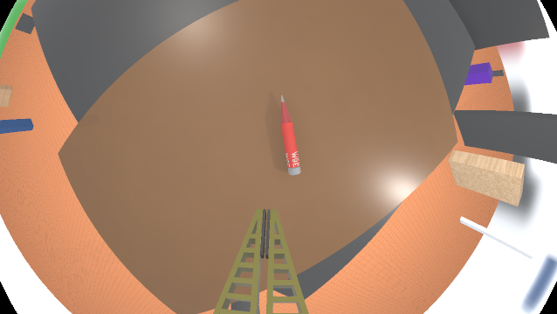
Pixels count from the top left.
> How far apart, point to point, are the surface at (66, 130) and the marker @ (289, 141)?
The Euclidean distance from the surface at (66, 130) to the marker @ (289, 141) measures 1.757 m.
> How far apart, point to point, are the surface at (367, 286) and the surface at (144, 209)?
The Euclidean distance from the surface at (367, 286) to the surface at (144, 209) measures 2.005 m.
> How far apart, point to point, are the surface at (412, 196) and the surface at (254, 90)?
The Euclidean distance from the surface at (412, 196) to the surface at (254, 90) measures 1.654 m.
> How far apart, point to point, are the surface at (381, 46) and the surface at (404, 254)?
The Euclidean distance from the surface at (381, 46) to the surface at (404, 254) measures 2.001 m.
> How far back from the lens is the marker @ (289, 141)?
From the lens, the marker @ (289, 141) is about 0.214 m away.
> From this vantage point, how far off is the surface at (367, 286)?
Judging by eye, the surface at (367, 286) is 1.417 m from the camera.
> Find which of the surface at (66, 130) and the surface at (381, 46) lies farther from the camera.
Of the surface at (66, 130) and the surface at (381, 46), the one farther from the camera is the surface at (66, 130).
